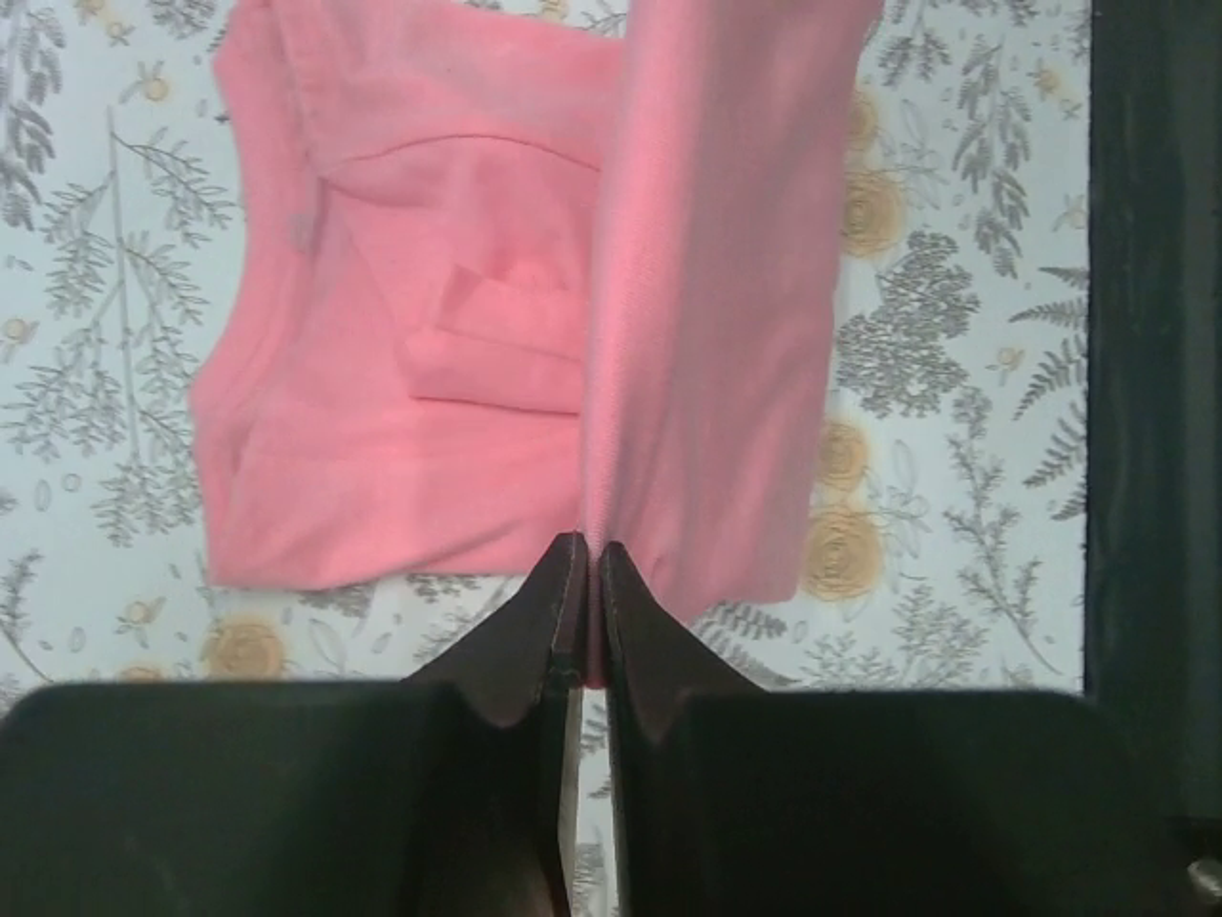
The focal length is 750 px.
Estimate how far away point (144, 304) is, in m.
0.29
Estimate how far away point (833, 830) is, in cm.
3.0
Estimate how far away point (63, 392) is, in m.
0.28
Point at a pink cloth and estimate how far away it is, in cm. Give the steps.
Location: (478, 182)
Edges: (245, 270), (831, 314)
Apparent span = sqrt((831 - 245)**2 + (314 - 270)**2) = 588 px
Actual span ~ 23.5 cm
Distance = focal length * actual span / apparent span = 750 * 23.5 / 588 = 30.0 cm
